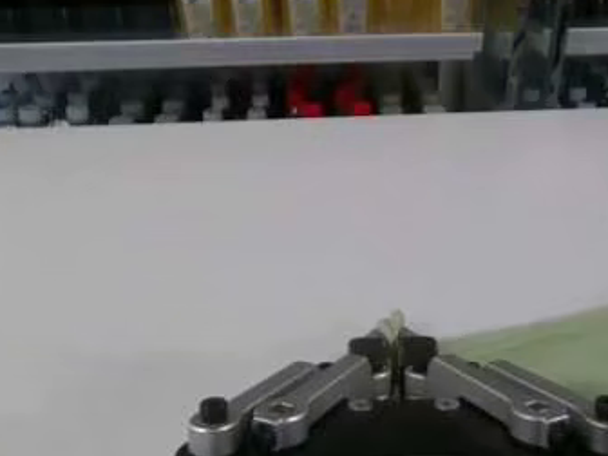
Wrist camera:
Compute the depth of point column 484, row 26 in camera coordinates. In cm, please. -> 82.6cm
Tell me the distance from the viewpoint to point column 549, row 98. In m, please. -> 0.784m
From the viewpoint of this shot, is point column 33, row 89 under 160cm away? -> Yes
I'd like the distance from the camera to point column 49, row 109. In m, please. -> 1.003m
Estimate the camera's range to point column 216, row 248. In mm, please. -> 287mm
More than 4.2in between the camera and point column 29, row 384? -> Yes
